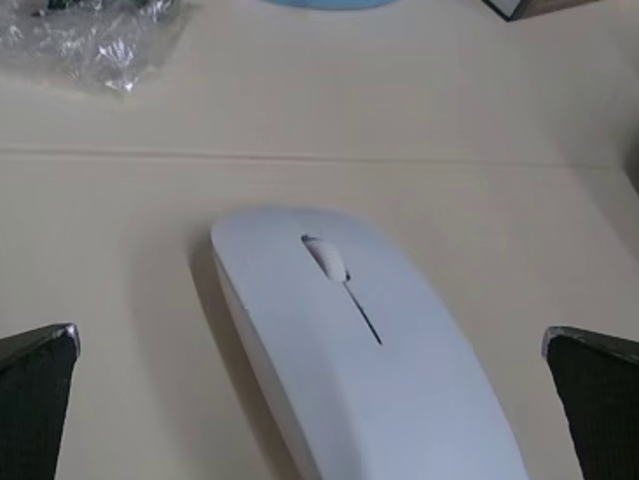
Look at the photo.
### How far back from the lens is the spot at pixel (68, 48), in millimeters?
approx. 237 mm

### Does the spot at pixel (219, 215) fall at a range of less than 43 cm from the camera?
yes

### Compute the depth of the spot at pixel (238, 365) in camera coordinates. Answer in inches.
approx. 7 in

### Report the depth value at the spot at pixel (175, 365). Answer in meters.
approx. 0.18 m

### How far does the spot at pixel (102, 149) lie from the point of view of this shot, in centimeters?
approx. 23 cm

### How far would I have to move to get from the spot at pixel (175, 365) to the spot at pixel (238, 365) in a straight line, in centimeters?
approx. 2 cm

